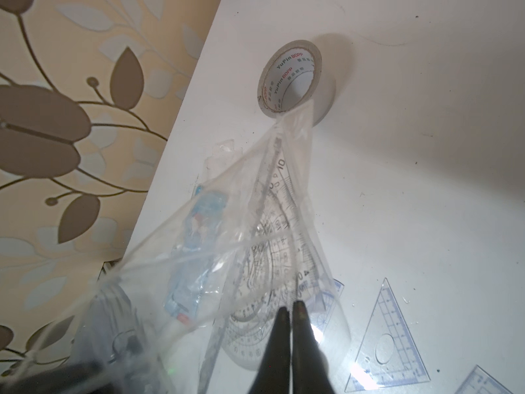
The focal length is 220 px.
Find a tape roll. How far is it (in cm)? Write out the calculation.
Location: (295, 79)
Edges: (261, 74), (335, 86)
Size in the image = √((335 - 261)² + (86 - 74)²) = 75 px
True size ≈ 10.1 cm
Depth = focal length × true size / size in the image = 220 × 10.1 / 75 = 29.6 cm
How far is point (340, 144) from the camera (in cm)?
27.5
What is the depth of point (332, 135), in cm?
28.2
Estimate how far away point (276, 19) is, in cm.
37.2
